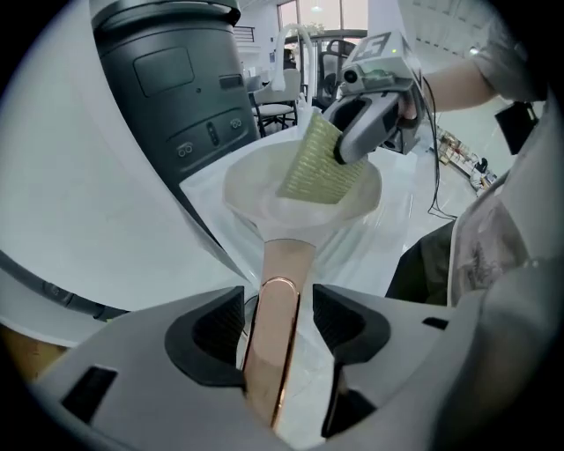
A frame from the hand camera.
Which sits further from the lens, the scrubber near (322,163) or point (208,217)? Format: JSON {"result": "point (208,217)"}
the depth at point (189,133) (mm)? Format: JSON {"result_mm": 318}
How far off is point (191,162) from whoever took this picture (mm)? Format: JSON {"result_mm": 373}
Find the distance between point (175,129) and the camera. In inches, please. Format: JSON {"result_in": 10.9}
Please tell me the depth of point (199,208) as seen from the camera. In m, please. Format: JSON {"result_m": 0.261}
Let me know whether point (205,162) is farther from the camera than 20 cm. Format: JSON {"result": true}
